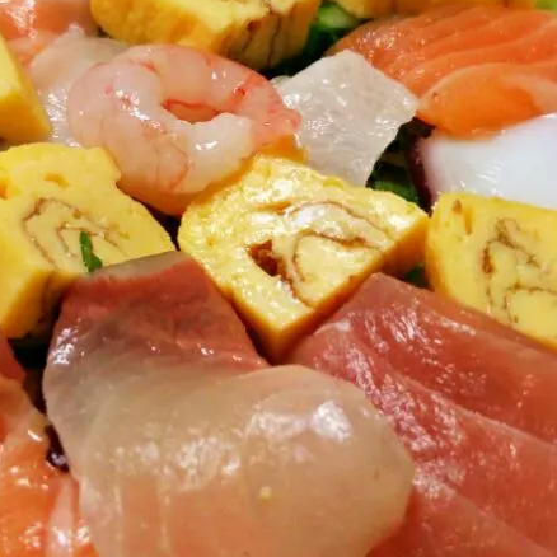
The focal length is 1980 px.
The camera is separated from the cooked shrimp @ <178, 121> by 0.291 meters.
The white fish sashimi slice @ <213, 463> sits 0.246 meters from the camera.
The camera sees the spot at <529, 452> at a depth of 0.254 meters.
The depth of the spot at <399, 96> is 0.306 meters.
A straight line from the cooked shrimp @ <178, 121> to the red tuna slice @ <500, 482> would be 0.074 meters long.
